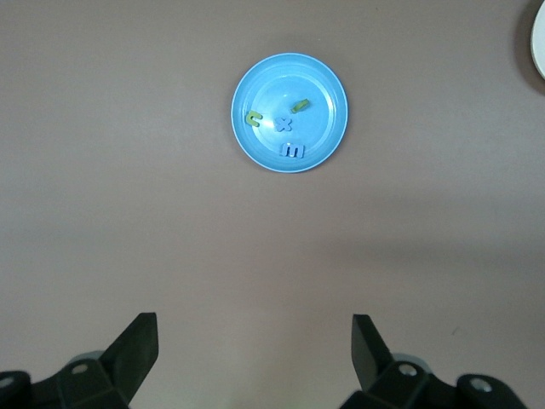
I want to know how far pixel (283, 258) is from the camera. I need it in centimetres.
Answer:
62.4
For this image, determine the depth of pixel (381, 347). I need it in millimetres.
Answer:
119
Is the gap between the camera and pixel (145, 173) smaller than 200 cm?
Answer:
yep
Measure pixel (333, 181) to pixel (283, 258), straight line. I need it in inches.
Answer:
6.7
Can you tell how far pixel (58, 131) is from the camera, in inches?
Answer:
24.1
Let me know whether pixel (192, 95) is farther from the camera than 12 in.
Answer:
yep
